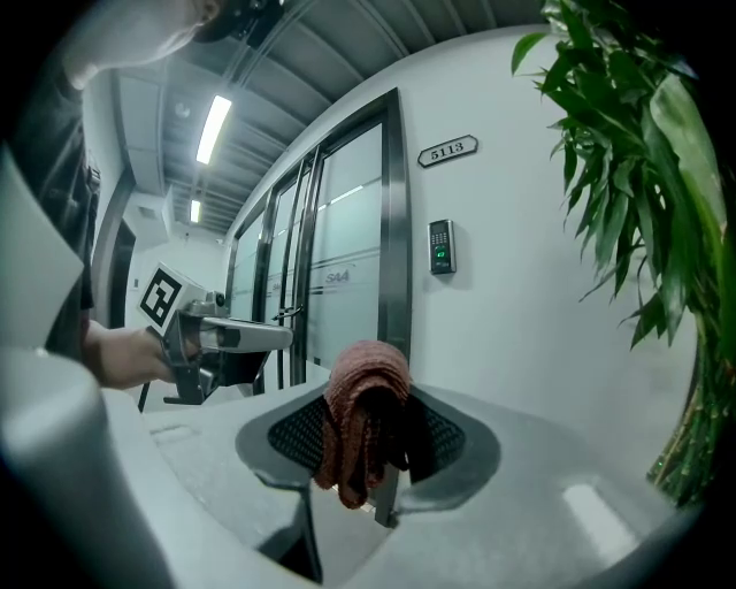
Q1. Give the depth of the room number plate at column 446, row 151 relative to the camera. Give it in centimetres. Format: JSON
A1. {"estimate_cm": 58.5}

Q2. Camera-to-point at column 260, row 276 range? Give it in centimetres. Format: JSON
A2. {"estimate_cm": 166.3}

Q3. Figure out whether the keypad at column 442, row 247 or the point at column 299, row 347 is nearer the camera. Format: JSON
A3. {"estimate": "keypad at column 442, row 247"}

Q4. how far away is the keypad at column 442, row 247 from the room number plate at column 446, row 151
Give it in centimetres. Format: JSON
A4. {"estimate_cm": 46.8}

